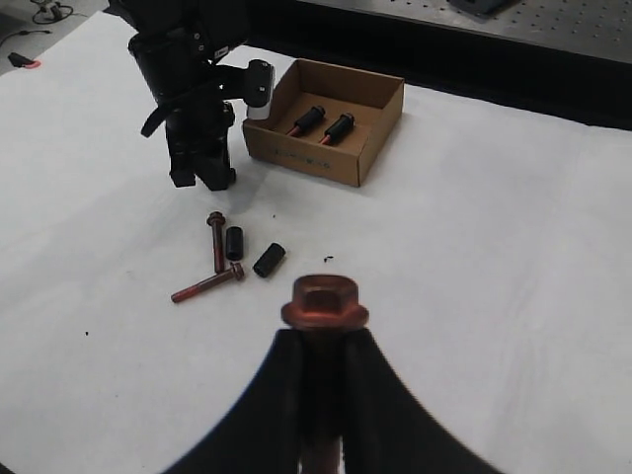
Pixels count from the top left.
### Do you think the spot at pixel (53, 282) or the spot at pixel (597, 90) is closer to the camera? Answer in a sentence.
The spot at pixel (53, 282) is closer.

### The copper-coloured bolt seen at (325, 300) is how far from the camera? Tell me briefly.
Close to 4.1 in.

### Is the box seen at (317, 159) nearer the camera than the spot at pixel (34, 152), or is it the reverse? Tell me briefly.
The box seen at (317, 159), by the look of it.

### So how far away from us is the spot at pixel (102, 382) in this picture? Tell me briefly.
Roughly 16.9 in from the viewpoint.

